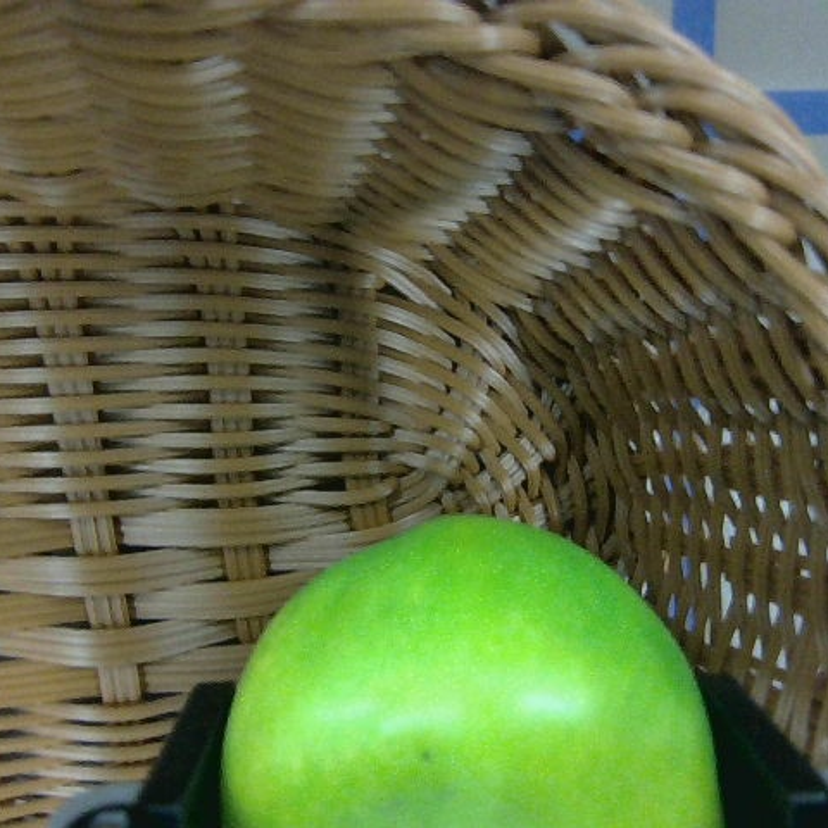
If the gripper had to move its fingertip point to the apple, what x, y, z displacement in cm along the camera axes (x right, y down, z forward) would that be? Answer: (-0.1, -2.0, -4.3)
